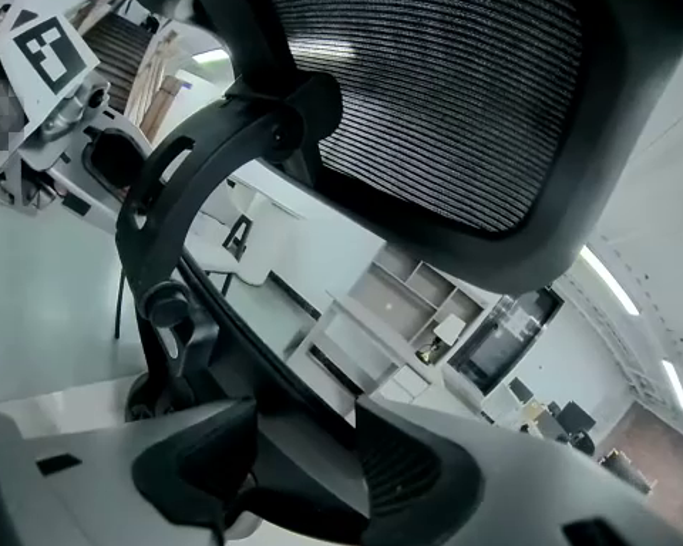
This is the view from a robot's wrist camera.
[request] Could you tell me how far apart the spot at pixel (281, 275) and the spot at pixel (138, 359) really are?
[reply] 1.57 m
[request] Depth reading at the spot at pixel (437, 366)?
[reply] 1.47 m
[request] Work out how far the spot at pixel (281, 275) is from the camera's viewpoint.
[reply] 2.10 m
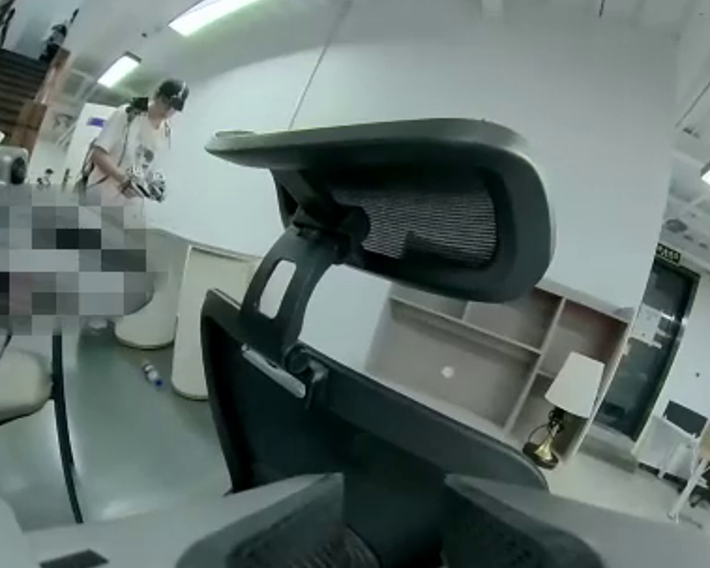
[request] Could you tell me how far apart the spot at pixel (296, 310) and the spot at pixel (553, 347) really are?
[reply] 1.00 m
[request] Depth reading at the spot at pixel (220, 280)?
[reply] 1.28 m
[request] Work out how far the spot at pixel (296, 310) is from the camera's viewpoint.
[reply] 0.21 m
